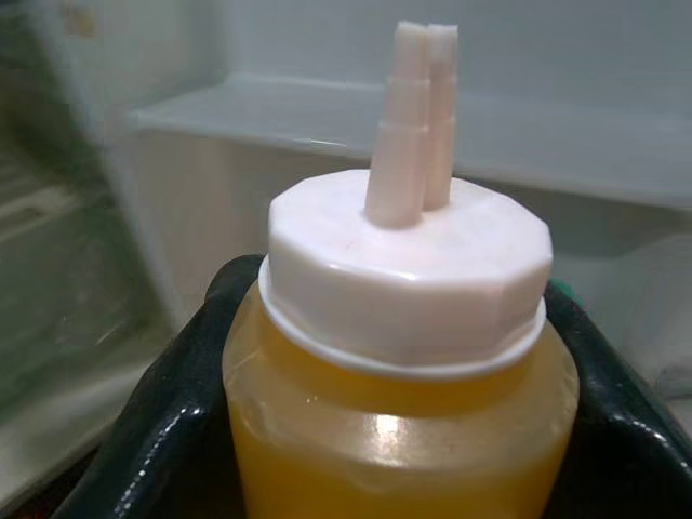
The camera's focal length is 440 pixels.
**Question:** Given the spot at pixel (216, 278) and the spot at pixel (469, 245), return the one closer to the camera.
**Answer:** The spot at pixel (469, 245).

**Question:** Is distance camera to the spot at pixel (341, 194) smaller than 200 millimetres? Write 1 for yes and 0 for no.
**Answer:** 1

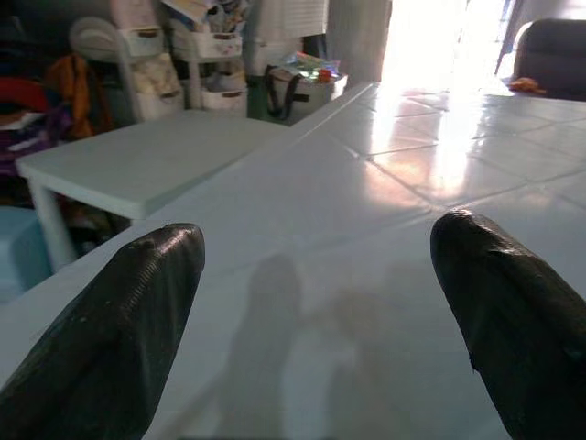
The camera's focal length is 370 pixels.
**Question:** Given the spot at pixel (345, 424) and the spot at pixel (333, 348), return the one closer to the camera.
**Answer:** The spot at pixel (345, 424).

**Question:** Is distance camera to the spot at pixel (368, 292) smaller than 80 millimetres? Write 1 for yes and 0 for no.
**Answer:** 0

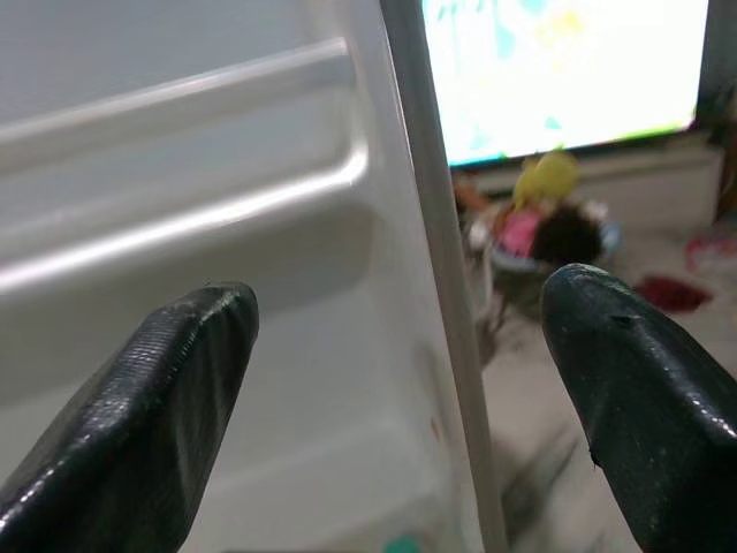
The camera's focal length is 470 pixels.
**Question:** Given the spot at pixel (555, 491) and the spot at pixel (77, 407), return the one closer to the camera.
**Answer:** The spot at pixel (77, 407).

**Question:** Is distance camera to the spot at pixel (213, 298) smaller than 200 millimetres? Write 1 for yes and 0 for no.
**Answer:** 1

